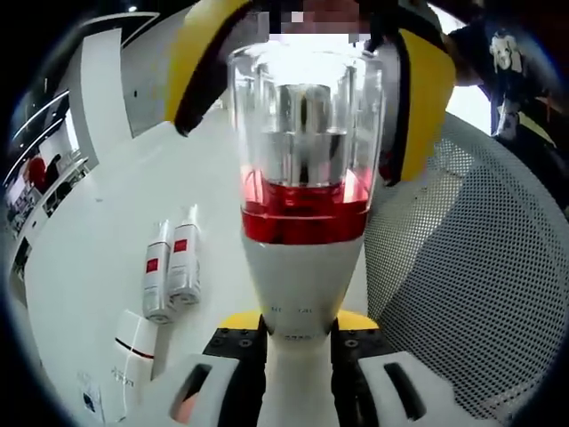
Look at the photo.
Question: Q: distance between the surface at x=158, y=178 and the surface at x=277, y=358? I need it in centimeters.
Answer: 39.9 cm

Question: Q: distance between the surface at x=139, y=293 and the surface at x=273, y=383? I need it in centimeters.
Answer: 17.0 cm

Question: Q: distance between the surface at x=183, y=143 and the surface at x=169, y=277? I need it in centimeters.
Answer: 49.9 cm

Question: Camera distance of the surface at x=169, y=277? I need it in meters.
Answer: 0.139 m

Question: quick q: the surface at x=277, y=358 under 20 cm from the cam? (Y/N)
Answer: Y

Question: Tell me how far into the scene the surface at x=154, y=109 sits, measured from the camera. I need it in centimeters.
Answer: 185.3 cm

